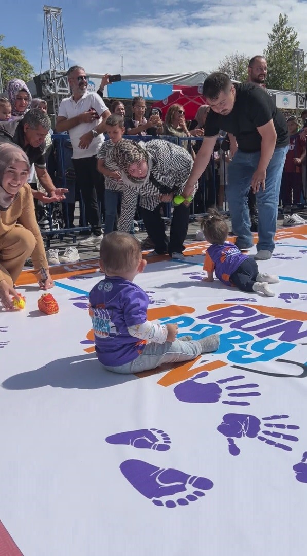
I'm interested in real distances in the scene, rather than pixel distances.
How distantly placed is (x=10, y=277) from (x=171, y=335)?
166 centimetres

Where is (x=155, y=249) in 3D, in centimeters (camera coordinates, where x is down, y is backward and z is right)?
(-29, -492, 2)

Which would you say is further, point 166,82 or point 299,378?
point 166,82

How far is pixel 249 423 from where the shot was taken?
164 cm

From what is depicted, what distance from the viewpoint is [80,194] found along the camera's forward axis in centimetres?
627

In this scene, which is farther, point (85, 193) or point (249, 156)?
point (85, 193)

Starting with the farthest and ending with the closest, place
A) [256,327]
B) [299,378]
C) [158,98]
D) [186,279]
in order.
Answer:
[158,98], [186,279], [256,327], [299,378]

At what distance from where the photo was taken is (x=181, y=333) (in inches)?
101

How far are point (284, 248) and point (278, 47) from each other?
32968 millimetres

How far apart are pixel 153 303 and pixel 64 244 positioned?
2.97 meters

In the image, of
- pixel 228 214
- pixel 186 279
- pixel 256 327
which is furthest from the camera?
pixel 228 214

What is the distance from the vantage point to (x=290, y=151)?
8492mm

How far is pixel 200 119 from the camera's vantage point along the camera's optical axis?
23.6ft

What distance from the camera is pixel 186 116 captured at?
41.8 feet

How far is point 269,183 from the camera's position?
4.27 meters

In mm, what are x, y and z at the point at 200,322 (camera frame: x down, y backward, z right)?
(249, -2744, 265)

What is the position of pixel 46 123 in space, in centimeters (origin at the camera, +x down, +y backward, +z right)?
(-122, -386, -84)

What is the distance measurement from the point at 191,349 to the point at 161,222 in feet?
8.86

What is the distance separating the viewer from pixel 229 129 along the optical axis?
4.26 meters

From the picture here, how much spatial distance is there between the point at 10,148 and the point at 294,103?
666 inches

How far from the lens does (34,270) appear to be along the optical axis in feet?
13.4

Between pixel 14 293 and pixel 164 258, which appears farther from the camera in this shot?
pixel 164 258

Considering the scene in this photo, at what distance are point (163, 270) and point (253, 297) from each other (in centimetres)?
113
